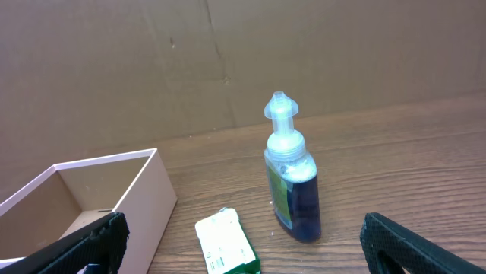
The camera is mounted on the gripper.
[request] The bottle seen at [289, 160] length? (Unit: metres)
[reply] ~0.177 metres.
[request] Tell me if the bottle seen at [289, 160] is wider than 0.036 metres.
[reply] Yep.
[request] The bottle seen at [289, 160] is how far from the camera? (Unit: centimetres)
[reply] ~26.5 centimetres.
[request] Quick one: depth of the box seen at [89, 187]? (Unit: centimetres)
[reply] ~41.6 centimetres.
